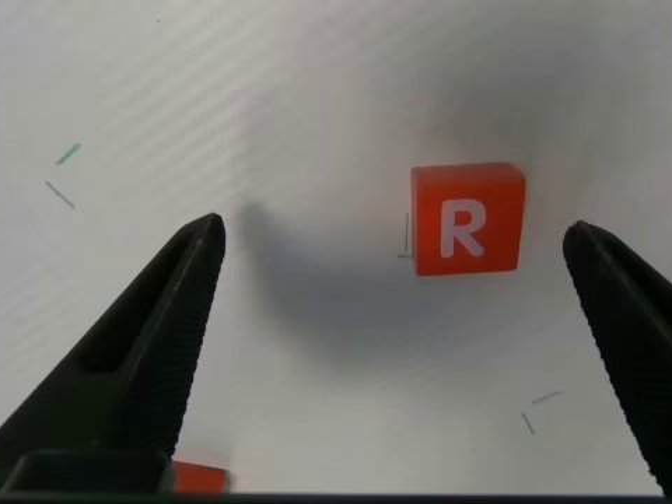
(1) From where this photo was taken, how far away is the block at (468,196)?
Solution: 0.120m
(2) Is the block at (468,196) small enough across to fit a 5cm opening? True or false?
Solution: True
